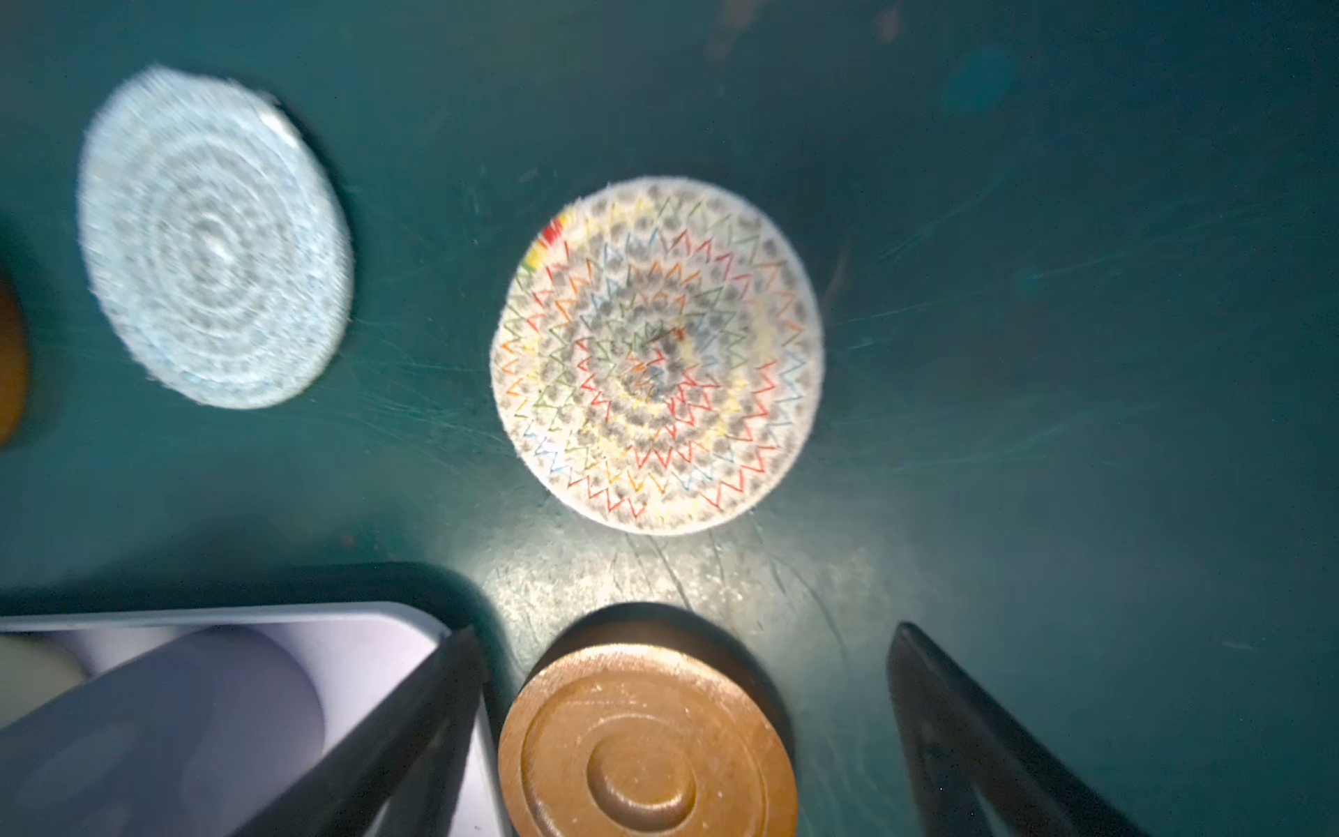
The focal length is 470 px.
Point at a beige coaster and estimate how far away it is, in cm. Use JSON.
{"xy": [655, 354], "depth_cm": 15.3}
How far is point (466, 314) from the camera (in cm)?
16.3
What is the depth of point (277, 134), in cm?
15.6
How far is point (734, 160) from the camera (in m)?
0.143
